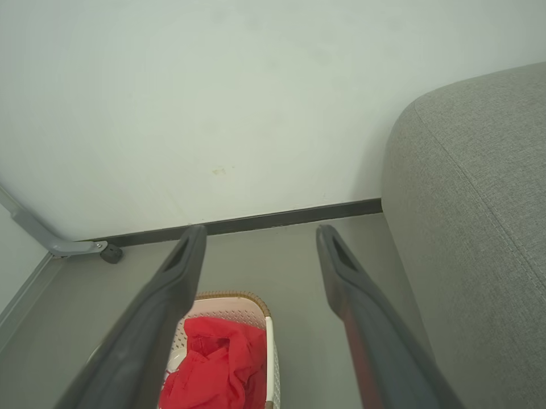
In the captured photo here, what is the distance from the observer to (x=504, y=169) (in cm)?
26.7

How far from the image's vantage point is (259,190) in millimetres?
689

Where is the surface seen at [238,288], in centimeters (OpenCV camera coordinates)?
(-8.2, 19.6, 64.0)

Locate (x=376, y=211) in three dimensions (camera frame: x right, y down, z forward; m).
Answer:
(0.259, 0.016, 0.695)

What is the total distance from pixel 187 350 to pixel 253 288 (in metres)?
0.200

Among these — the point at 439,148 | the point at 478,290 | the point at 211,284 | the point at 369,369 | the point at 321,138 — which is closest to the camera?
the point at 369,369

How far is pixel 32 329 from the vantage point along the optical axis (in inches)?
27.73

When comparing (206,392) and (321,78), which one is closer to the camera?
(206,392)

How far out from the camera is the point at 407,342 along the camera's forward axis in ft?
0.207

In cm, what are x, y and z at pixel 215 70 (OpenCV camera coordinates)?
(-10.2, -23.8, 51.2)

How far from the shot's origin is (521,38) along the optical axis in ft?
1.422

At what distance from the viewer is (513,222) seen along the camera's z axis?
231 mm

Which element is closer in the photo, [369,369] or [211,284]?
[369,369]

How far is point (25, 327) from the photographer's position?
715 millimetres

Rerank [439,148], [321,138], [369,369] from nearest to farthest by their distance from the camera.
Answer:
1. [369,369]
2. [439,148]
3. [321,138]

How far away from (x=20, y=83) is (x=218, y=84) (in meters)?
0.408

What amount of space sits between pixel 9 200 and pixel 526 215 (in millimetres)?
1082

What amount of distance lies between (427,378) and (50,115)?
0.775m

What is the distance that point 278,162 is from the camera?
0.630 m

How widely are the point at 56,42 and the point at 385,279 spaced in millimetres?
761

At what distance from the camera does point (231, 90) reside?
533 mm

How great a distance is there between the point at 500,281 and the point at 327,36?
0.424m

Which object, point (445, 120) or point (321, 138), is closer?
point (445, 120)
